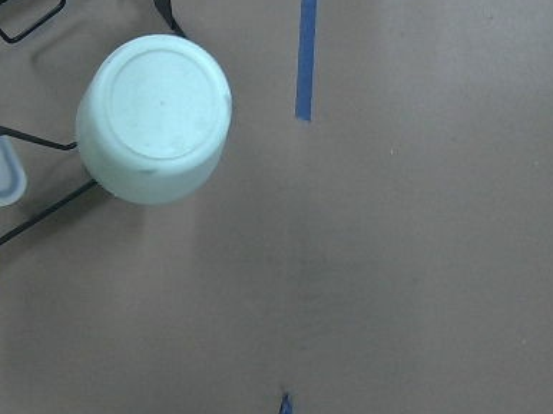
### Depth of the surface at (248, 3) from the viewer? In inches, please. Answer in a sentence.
That's 16.9 inches.

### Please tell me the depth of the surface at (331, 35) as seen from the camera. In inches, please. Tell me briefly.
Around 17.1 inches.

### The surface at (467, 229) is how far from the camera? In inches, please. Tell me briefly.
Somewhere near 17.0 inches.

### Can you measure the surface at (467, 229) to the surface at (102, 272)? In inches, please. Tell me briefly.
Somewhere around 9.0 inches.

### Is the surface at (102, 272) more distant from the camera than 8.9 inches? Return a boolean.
True

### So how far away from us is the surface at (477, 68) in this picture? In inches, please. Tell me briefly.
17.5 inches, roughly.

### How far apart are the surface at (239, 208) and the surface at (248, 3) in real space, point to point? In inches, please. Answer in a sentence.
They're about 5.3 inches apart.

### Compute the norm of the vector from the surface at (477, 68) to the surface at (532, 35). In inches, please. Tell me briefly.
Estimated: 1.7 inches.

